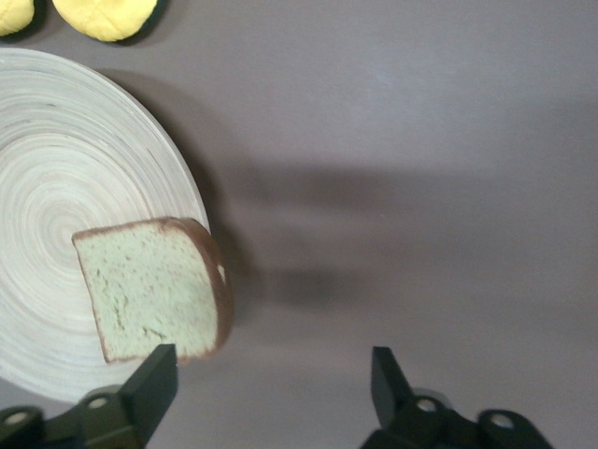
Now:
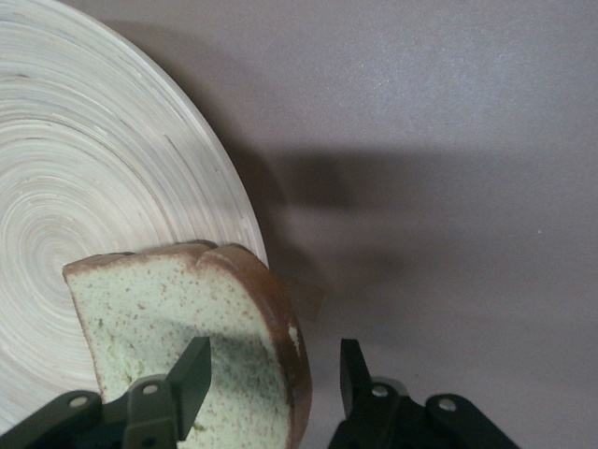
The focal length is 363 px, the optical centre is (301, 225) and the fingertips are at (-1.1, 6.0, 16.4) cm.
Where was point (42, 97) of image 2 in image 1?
[63, 119]
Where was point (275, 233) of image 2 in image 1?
[220, 214]
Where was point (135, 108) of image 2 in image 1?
[128, 130]
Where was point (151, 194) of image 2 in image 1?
[136, 186]
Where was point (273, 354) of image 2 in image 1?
[208, 280]
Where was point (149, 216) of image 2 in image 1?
[133, 201]
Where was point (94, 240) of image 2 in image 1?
[94, 218]
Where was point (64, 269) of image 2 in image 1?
[72, 236]
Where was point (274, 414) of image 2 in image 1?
[208, 318]
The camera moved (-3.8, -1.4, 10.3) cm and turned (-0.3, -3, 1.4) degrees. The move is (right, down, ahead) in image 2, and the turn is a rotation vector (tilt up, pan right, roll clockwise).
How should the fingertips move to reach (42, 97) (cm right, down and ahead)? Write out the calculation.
Same point in image 1: (63, 119)
Lens distortion: small
With the camera's turn undone = (63, 119) rotated by (0.3, 3, -1.4) degrees = (87, 126)
Shift in x = 87 - 42 = 45 px
Pixels from centre = 87 - 301 = -214 px
Depth = (focal length * move right - pixels from centre * move ahead) / shift = (363 * (-3.8) - (-214) * 10.3) / 45 = (-1379.4 - (-2204.2)) / 45 = 824.8 / 45 = 18.3 cm
Right of the camera: about -13.3 cm
Down from the camera: about -6.5 cm
From the fingertips = (right, down, depth) - fingertips = (-13.3, -6.5, 18.3) - (-1.1, 6.0, 16.4) = (-12.2, -12.5, 1.9) cm
Between the fingers? no
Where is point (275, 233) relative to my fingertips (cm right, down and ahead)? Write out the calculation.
Same point in image 1: (220, 214)
Lens distortion: small
With the camera's turn undone = (220, 214) rotated by (0.3, 3, -1.4) degrees = (239, 214)
Shift in x = 239 - 275 = -36 px
Pixels from centre = 239 - 301 = -62 px
Depth = (focal length * move right - pixels from centre * move ahead) / shift = (363 * (-3.8) - (-62) * 10.3) / (-36) = (-1379.4 - (-638.6)) / (-36) = -740.8 / (-36) = 20.6 cm
Right of the camera = (x - centre x) * depth / focal length = (275 - 301) * 20.6 / 363 = -1.5 cm
Down from the camera = (y - centre y) * depth / focal length = (233 - 225) * 20.6 / 363 = 0.5 cm
From the fingertips = (right, down, depth) - fingertips = (-1.5, 0.5, 20.6) - (-1.1, 6.0, 16.4) = (-0.4, -5.5, 4.2) cm
Between the fingers? no
